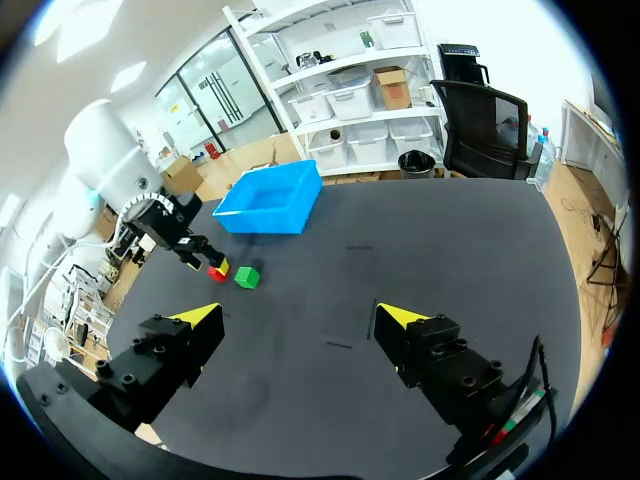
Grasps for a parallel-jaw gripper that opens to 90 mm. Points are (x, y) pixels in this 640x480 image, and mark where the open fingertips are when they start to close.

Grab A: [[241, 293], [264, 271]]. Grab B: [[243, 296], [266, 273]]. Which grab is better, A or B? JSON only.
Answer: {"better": "A", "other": "slips"}

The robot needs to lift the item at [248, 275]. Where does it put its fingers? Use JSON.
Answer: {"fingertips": [[239, 292], [259, 266]]}

